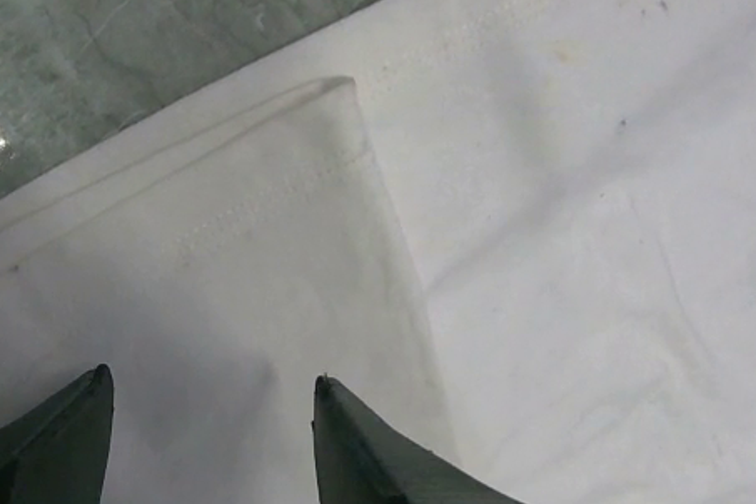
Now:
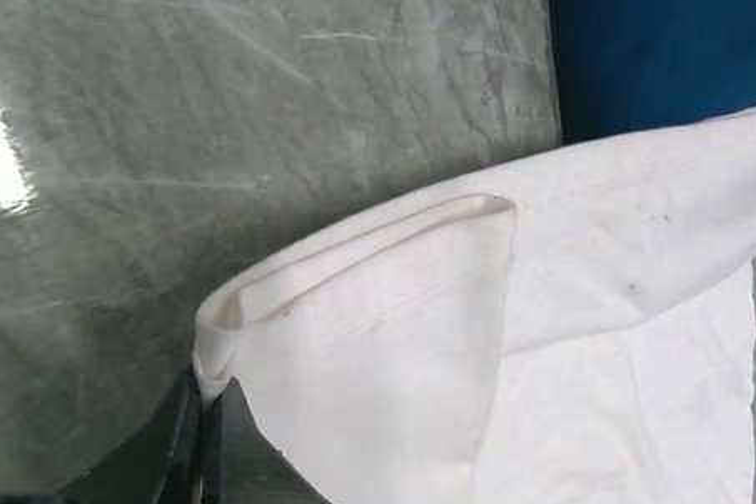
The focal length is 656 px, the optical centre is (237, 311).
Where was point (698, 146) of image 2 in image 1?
out of view
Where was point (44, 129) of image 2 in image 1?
out of view
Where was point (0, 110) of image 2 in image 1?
out of view
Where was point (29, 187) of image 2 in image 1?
out of view
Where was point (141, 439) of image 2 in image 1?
on the gripper
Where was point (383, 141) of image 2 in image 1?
out of view
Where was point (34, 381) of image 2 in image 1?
out of view
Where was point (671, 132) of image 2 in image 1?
out of view
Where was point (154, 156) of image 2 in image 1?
out of view
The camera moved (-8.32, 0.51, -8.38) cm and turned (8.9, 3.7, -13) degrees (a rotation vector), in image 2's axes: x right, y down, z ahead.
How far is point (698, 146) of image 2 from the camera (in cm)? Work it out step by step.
In image 1: out of view, so can't triangulate
Depth ≈ 27.3 cm
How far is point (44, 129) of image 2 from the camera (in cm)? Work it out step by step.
In image 1: out of view, so can't triangulate
Depth ≈ 18.1 cm
